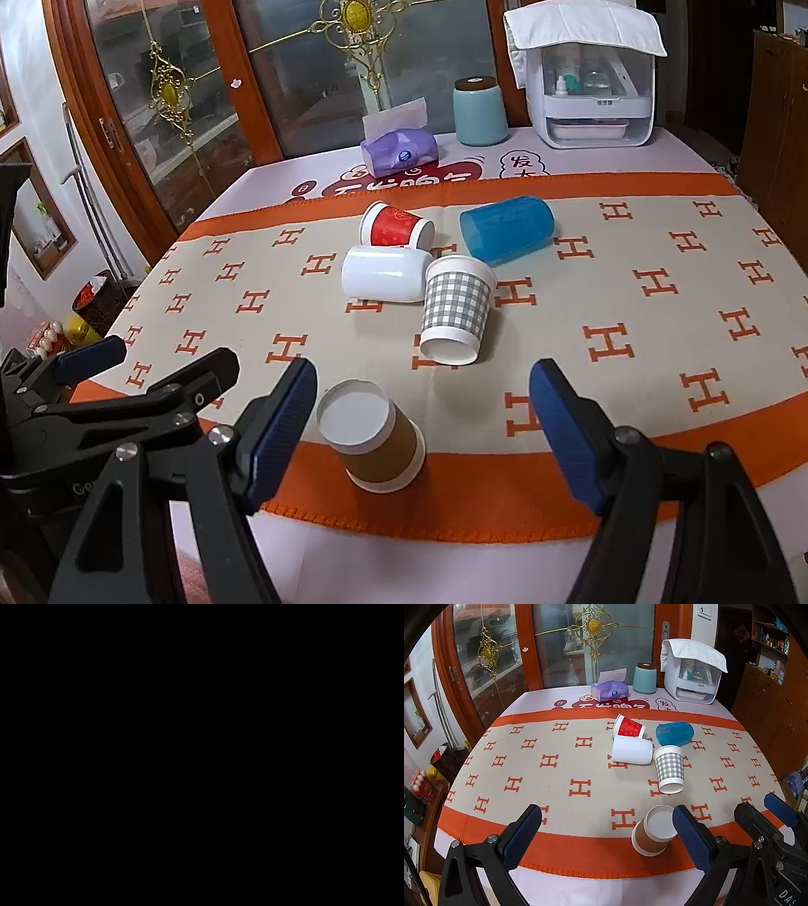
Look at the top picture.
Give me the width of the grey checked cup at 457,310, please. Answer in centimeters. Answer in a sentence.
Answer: To fit around the grey checked cup at 457,310, the fingers should spread 6.1cm.
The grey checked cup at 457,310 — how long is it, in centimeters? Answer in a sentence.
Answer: The real-world length of the grey checked cup at 457,310 comes to approximately 10.5cm.
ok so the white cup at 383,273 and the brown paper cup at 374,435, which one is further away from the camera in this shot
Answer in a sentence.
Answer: Measured from the camera, the farther of the white cup at 383,273 and the brown paper cup at 374,435 is the white cup.
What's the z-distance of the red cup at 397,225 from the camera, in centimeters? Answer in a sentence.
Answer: Seen from the camera, the red cup at 397,225 lies at a depth of 43.4cm.
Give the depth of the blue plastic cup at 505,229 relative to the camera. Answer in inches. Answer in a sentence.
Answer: The camera sees the blue plastic cup at 505,229 at a depth of 15.9in.
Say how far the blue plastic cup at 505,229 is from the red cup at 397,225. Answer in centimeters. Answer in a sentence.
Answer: The distance separating the blue plastic cup at 505,229 and the red cup at 397,225 is roughly 13.1cm.
